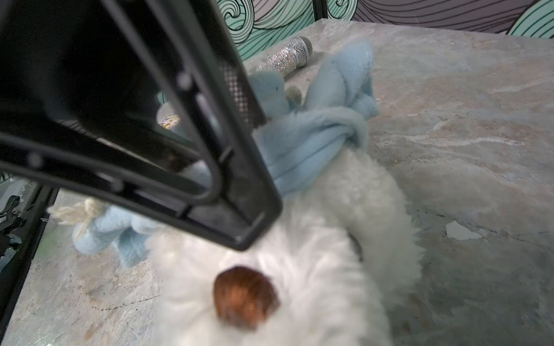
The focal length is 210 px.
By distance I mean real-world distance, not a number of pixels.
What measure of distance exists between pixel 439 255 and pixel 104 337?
0.922ft

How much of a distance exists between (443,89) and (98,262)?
1.512 ft

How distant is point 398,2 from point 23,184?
33.11 inches

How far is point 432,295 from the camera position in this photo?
14.2 cm

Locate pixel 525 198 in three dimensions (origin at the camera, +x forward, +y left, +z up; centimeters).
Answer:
(16.4, -19.1, -1.9)

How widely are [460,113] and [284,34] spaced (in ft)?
1.746

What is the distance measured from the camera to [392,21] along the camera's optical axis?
46.9 centimetres

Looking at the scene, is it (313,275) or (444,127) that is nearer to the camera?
(313,275)

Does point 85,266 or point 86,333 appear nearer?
point 86,333

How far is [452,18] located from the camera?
380 mm

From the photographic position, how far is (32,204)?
35.6 centimetres

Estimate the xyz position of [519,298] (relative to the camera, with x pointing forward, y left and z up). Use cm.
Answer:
(13.0, -14.7, -7.2)

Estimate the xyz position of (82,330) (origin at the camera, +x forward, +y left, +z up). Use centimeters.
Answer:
(19.7, 17.9, -13.5)

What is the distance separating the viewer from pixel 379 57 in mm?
367

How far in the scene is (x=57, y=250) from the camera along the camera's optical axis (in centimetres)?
27.8

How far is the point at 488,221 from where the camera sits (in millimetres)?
161

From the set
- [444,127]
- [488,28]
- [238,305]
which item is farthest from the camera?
[488,28]

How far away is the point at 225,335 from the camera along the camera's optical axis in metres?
0.062

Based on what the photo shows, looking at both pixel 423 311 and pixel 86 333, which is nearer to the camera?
pixel 423 311

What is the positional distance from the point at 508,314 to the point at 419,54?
1.128 feet

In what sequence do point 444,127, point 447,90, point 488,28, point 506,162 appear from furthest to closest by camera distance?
point 488,28 → point 447,90 → point 444,127 → point 506,162

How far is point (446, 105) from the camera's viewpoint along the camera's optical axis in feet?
0.823

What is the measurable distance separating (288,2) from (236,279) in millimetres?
703
